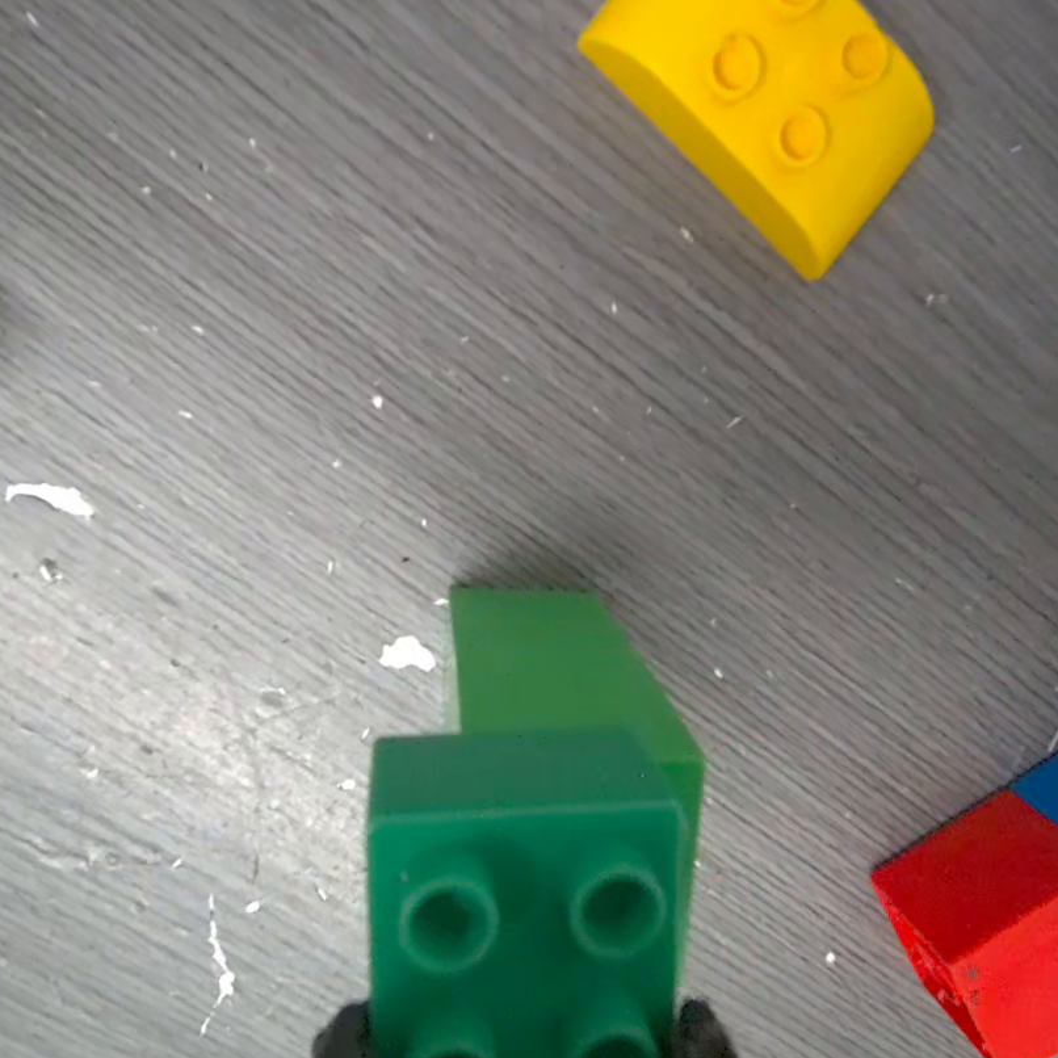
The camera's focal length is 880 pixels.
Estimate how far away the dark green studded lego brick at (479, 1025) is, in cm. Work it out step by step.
Physical span ≈ 2.8 cm
Edges: (370, 1025), (671, 1025)
Span in the image = 671 - 370 = 301 px
Distance = focal length × physical span / span in the image = 880 × 2.8 / 301 = 8.2 cm
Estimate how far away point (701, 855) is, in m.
0.198
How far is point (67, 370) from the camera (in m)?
0.166
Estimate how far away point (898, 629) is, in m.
0.193
